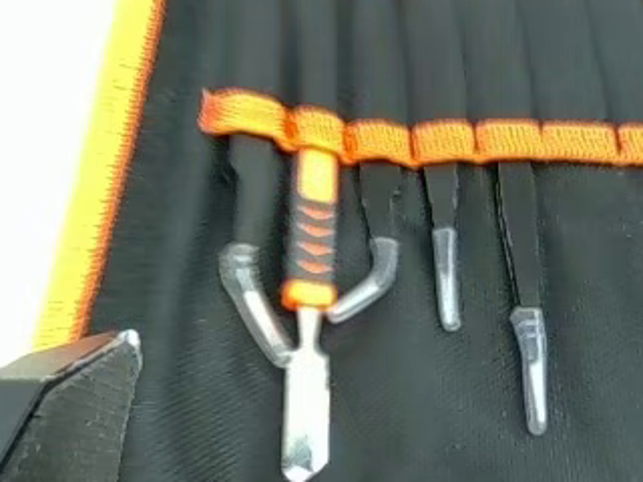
(1) Can you measure the spot at pixel 535,149 to the spot at pixel 398,362, in metres? Use a full sentence.
Solution: Measured point to point, the spot at pixel 535,149 and the spot at pixel 398,362 are 0.066 meters apart.
(2) What's the distance from my viewpoint to the spot at pixel 420,452, in metres? Tell me briefly.
Solution: The depth of the spot at pixel 420,452 is 0.147 meters.
(3) Distance from the spot at pixel 113,141 to the spot at pixel 515,17, in metres? Use a full sentence.
Solution: Measured in 3D, the distance from the spot at pixel 515,17 to the spot at pixel 113,141 is 0.115 meters.
(4) From where the camera stands, is the spot at pixel 515,17 or the spot at pixel 113,141 closer? Use a full sentence.
Solution: Of the spot at pixel 515,17 and the spot at pixel 113,141, the camera is closer to the spot at pixel 113,141.
